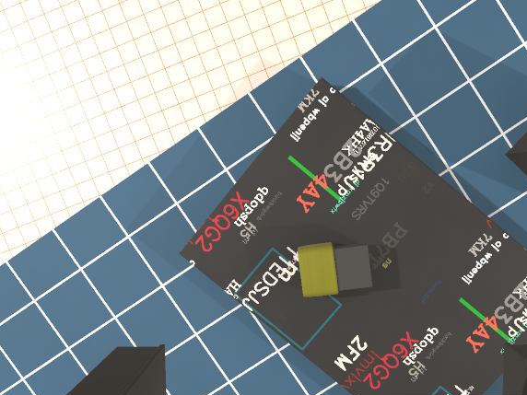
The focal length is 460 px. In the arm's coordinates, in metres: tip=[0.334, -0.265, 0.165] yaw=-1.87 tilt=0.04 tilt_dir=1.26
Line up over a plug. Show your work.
Plug: at (333, 268)
Going straight down, the gripper lands at: (323, 284)
Gap right in the image: about 0.005 m
Gap up in the image: about 0.008 m
Image right, in the arm's axes = (cos(yaw), sin(yaw)) = (cos(-1.87), sin(-1.87)) = (-0.295, -0.956)
Image up, in the arm's axes = (-sin(yaw), cos(yaw)) = (0.956, -0.295)
Move = gap right * image right + gap up * image up = 0.005 * (-0.295, -0.956) + 0.008 * (0.956, -0.295) = (0.006, -0.007) m
Target = tip + move = (0.334, -0.265) + (0.006, -0.007) = (0.340, -0.272) m
Length of the move = sqrt(0.006^2 + (-0.007)^2) = 0.009 m
Lined up to begin with (within 0.02 m)? 0.009 < 0.02, so yes
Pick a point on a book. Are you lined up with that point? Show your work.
Book: at (415, 252)
Going straight down, the gripper lands at: (323, 284)
Gap right in the image: about 0.048 m
Gap up in the image: about 0.013 m
Image right, in the arm's axes = (cos(yaw), sin(yaw)) = (cos(-1.87), sin(-1.87)) = (-0.295, -0.956)
Image up, in the arm's axes = (-sin(yaw), cos(yaw)) = (0.956, -0.295)
Move = gap right * image right + gap up * image up = 0.048 * (-0.295, -0.956) + 0.013 * (0.956, -0.295) = (-0.002, -0.050) m
Target = tip + move = (0.334, -0.265) + (-0.002, -0.050) = (0.332, -0.315) m
Length of the move = sqrt((-0.002)^2 + (-0.050)^2) = 0.050 m
Lined up (within 0.02 m)? 0.050 >= 0.02, so no
